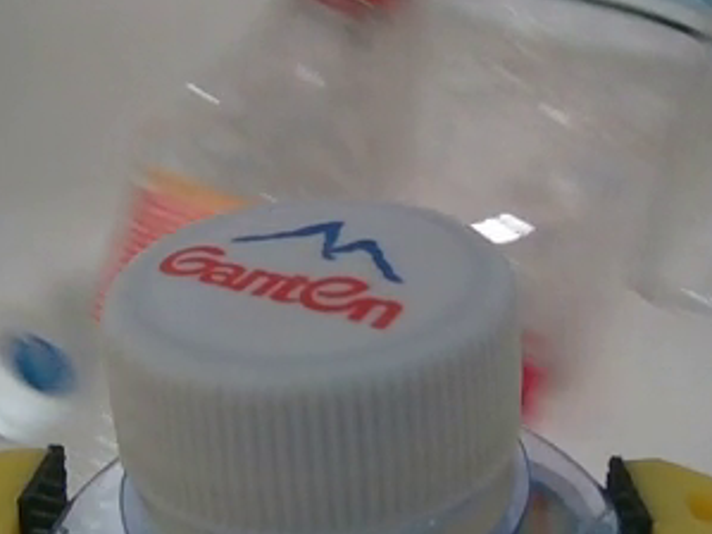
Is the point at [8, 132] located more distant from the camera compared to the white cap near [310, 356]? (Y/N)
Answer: Y.
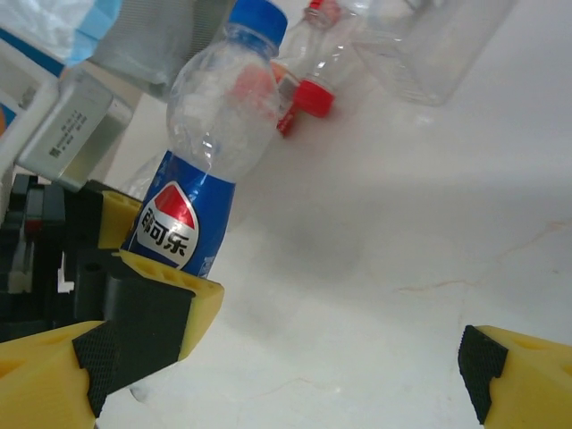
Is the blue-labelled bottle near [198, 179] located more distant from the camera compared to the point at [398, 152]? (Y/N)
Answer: N.
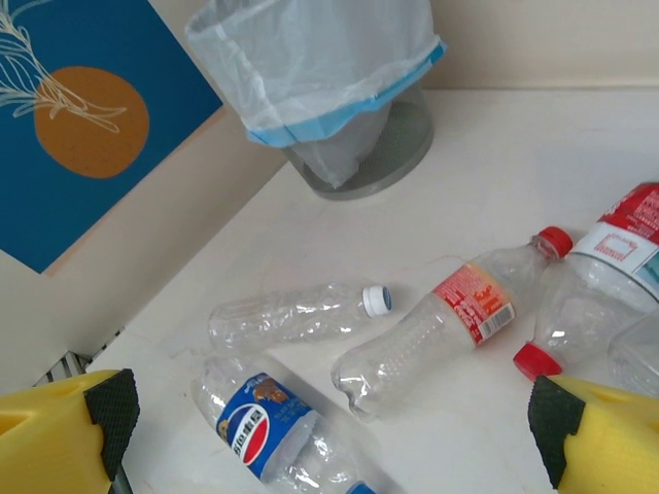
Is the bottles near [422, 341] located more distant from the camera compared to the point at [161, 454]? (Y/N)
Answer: N.
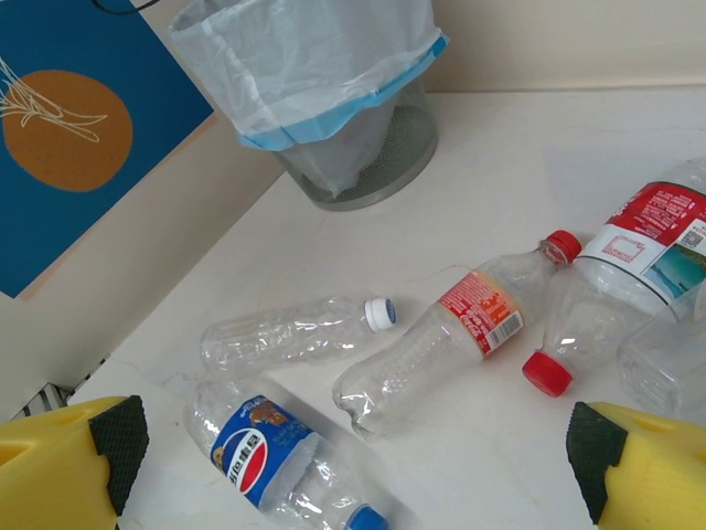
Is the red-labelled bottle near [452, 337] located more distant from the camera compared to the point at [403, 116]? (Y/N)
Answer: N.
